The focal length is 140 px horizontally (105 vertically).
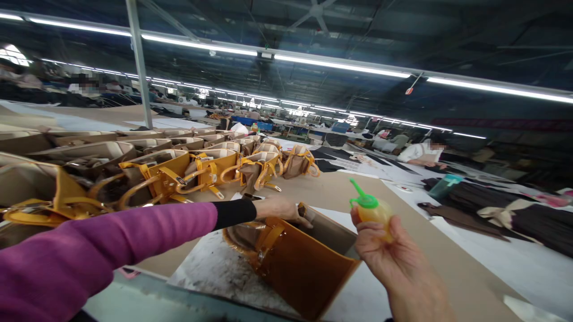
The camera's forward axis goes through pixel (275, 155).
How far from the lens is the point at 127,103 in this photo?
2.064 meters

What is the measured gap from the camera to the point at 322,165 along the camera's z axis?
1089mm

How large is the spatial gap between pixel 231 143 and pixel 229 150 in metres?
0.145

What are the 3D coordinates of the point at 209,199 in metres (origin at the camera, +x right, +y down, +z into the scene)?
(-0.244, 0.215, 0.512)

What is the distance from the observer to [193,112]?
4954mm

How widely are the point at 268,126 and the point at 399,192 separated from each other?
3.750 metres

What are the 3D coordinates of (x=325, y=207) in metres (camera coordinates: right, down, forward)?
(0.185, 0.253, 0.512)

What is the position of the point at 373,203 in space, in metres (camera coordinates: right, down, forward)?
(0.148, 0.097, 0.210)

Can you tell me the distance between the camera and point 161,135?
69.5 cm

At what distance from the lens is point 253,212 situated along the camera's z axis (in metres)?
0.229

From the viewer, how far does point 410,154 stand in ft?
6.940

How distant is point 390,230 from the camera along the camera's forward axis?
0.203 metres

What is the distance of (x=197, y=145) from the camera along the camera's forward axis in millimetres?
681

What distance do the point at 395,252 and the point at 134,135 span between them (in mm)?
975

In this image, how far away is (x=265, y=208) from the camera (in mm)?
244
